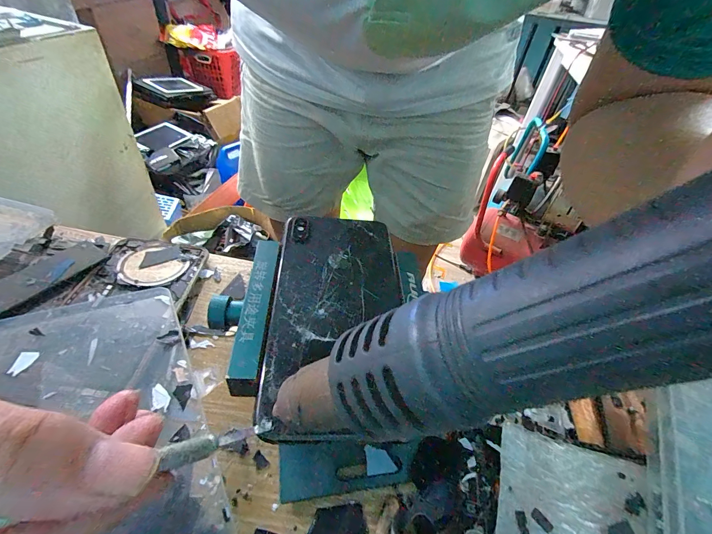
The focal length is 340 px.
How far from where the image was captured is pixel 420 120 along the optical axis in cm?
47.5

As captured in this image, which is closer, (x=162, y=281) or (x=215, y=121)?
(x=162, y=281)

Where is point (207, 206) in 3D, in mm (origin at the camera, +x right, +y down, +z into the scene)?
(-485, -196, 1106)

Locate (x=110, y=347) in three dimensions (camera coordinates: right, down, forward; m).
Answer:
(-0.160, 0.053, 0.220)

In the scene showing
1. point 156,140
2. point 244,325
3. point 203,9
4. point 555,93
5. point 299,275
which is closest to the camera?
point 244,325

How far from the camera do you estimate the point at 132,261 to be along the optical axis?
0.276 meters

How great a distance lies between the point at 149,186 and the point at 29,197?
0.294m

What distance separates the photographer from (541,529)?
15.5cm

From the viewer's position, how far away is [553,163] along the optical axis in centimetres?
119.4

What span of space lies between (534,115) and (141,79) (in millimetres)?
1750

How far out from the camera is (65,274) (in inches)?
9.96

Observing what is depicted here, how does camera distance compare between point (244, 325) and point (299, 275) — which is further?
point (299, 275)

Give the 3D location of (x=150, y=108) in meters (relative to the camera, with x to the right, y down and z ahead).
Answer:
(-0.940, -0.725, 1.566)

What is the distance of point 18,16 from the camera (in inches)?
24.67

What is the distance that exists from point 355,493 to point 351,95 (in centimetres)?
43.3

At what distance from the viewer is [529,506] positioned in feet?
0.529

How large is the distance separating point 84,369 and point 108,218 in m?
0.792

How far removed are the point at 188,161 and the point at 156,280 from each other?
1.443m

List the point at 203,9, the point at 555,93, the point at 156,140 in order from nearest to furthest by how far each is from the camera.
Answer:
1. the point at 555,93
2. the point at 156,140
3. the point at 203,9

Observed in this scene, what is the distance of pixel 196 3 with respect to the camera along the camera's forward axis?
6.539 feet

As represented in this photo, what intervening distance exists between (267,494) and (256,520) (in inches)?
0.48

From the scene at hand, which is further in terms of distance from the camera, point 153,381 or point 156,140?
point 156,140

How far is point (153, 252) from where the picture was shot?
0.285 metres
